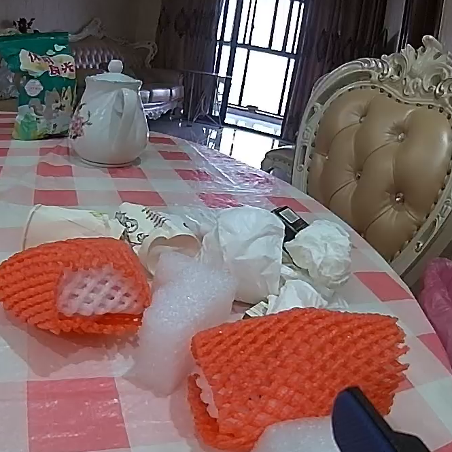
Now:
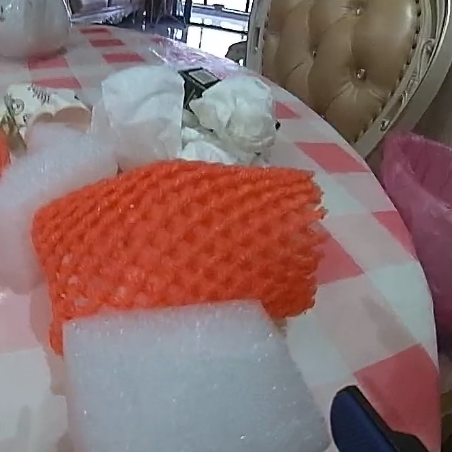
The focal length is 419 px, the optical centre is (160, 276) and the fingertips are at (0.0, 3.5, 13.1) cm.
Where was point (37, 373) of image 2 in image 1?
out of view
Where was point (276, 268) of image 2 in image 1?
[372, 388]
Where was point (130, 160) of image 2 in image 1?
[240, 291]
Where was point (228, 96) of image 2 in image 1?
[319, 241]
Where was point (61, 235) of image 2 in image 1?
[227, 359]
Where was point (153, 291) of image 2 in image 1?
[295, 404]
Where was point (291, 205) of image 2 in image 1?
[386, 344]
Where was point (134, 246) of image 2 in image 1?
[286, 372]
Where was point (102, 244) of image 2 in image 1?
[262, 369]
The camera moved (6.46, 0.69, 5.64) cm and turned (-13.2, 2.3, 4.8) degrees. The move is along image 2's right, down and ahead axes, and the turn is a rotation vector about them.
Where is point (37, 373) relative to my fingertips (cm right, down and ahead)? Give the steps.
Match in image 1: out of view, so can't triangulate
Depth ≈ 17.4 cm
Right of the camera ≈ -5.4 cm
Down from the camera ≈ 4.2 cm
Offset = (right, down, depth) − fingertips = (-5.4, 4.2, 17.4) − (0.0, 3.5, 13.1) = (-5.4, 0.7, 4.3) cm
Would closing now pinch that exact spot? no
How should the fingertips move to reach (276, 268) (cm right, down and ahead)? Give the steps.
Match in image 1: (372, 388)
Lens distortion: too large to triangulate
Depth ≈ 15.1 cm
Right of the camera = (x − centre x) × depth / focal length = (276 − 160) × 15.1 / 419 = 4.2 cm
Down from the camera = (y − centre y) × depth / focal length = (268 − 276) × 15.1 / 419 = -0.3 cm
Offset = (right, down, depth) − fingertips = (4.2, -0.3, 15.1) − (0.0, 3.5, 13.1) = (4.2, -3.8, 2.0) cm
Would closing now pinch that exact spot? no
